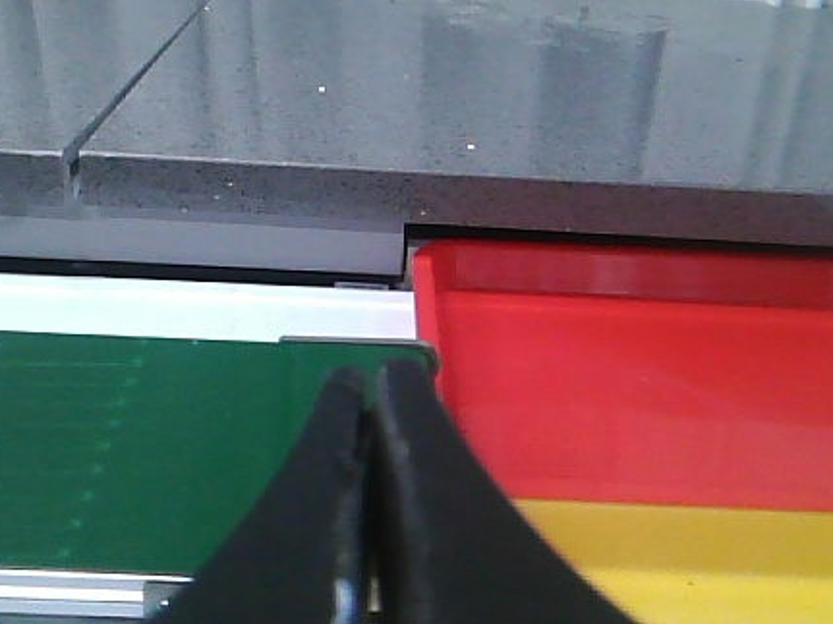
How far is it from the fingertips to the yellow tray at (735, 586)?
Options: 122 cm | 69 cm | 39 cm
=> 39 cm
